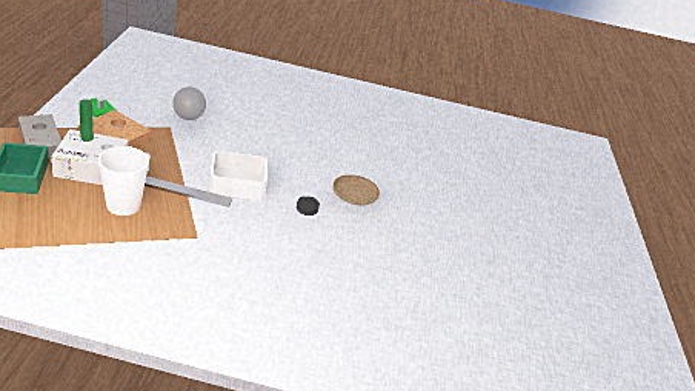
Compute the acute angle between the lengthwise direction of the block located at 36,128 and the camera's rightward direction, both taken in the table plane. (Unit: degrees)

about 62 deg

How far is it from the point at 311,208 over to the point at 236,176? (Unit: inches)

about 6 inches

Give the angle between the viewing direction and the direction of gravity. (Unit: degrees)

about 55 deg

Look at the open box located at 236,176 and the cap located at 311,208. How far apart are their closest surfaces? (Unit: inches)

about 2 inches

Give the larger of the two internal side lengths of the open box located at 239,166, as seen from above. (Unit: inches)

about 4 inches

